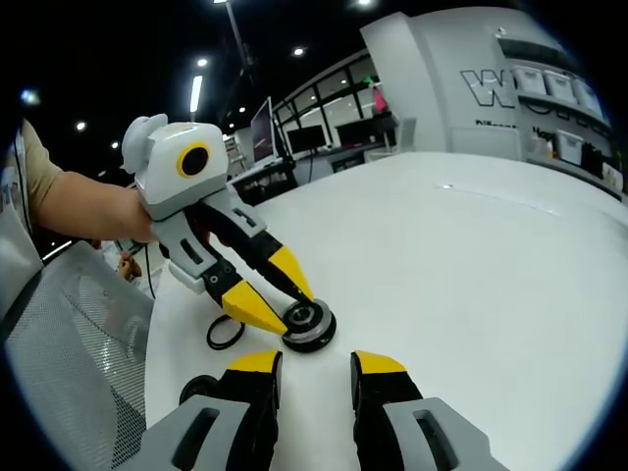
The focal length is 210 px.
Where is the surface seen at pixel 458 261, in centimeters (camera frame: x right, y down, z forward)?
(14.3, 1.2, 17.4)

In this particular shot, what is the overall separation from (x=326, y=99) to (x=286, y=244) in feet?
12.444

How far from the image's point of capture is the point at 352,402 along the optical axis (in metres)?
0.096

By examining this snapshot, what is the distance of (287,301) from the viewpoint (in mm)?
195

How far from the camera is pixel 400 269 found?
0.193 m

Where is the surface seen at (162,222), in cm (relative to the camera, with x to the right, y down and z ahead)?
(-12.0, -2.1, 12.8)

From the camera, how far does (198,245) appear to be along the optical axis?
0.436 feet

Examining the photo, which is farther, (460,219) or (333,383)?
(460,219)

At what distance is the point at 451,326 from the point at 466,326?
0.012 metres

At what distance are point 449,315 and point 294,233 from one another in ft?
0.858

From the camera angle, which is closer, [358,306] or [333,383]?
[333,383]

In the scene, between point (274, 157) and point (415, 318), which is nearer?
point (415, 318)

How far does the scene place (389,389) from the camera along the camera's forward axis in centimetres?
6.6

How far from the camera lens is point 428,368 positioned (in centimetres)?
10.1

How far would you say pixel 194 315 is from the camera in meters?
0.208

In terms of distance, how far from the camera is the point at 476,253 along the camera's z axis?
17.4cm

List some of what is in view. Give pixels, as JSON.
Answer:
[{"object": "beige short sleeve", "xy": [38, 171]}]

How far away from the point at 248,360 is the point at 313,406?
0.173 ft
